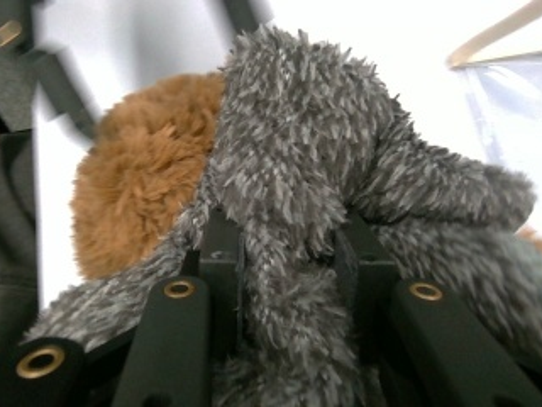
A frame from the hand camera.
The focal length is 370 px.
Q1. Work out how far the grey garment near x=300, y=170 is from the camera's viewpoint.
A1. 4 in

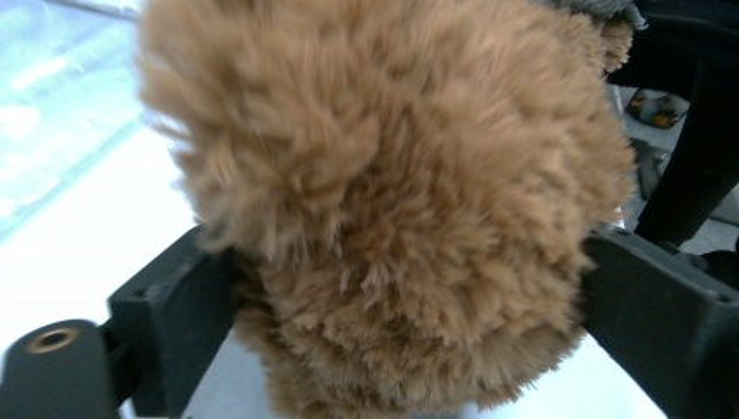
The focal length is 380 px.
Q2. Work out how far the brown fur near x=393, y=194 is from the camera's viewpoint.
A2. 3 in

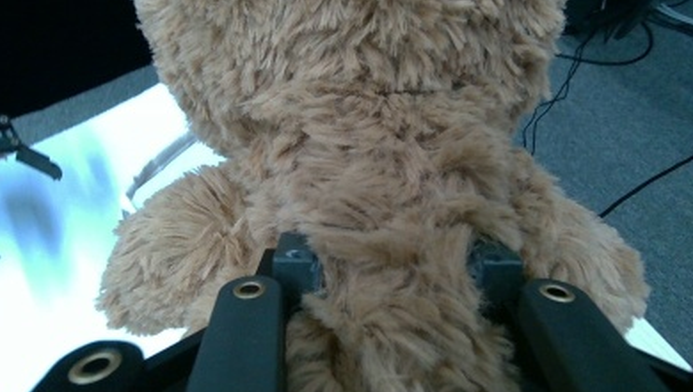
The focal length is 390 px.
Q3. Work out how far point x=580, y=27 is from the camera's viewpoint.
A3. 58 in

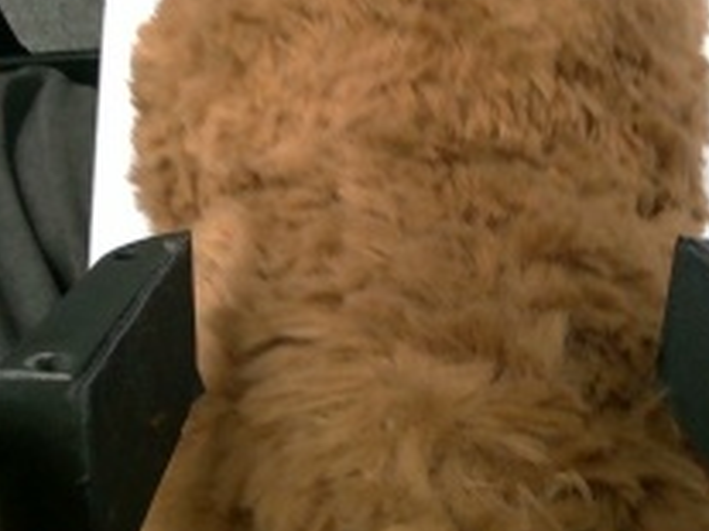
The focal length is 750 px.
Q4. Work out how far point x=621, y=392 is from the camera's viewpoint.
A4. 4 in

